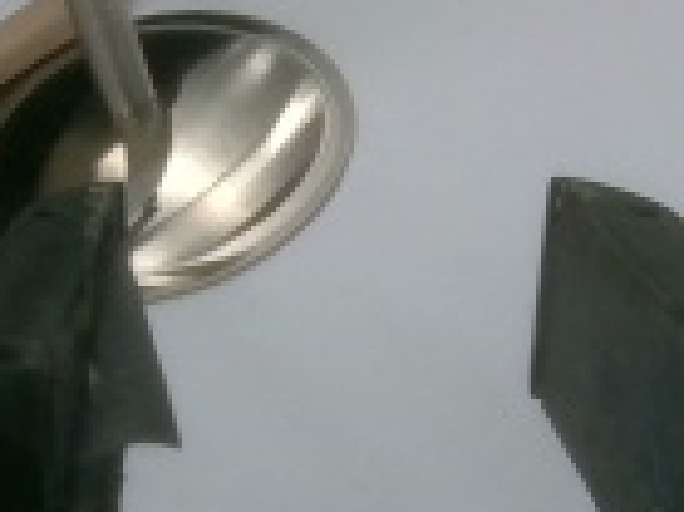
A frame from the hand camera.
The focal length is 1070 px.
The estimated depth of the point at (307, 494) from the camera is 27.9 centimetres.
The direct distance between the point at (666, 86) and the point at (312, 66) works out to 12.0 centimetres.
Seen from the camera, of the point at (312, 66) and the point at (115, 22) the further one is the point at (312, 66).
When the point at (27, 347) and the point at (12, 36) are compared by camera distance, the farther is the point at (12, 36).
Looking through the camera, the point at (666, 86) is about 36.7 centimetres away.
The image puts the point at (184, 61) at a depth of 38.6 centimetres.
